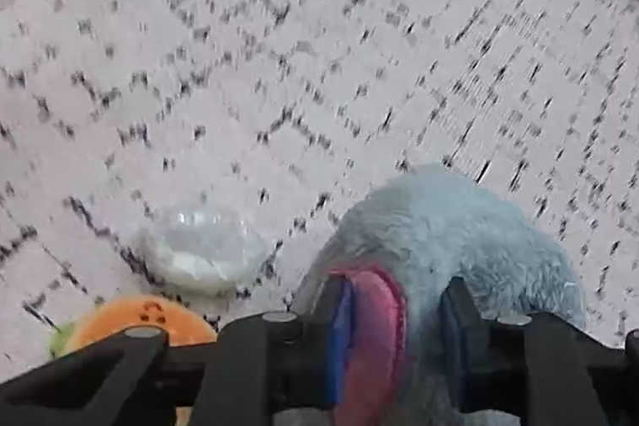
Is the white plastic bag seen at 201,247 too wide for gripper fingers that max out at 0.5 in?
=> Yes
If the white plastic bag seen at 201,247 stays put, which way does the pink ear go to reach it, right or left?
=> Left
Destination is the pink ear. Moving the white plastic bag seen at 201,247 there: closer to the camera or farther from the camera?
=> Closer
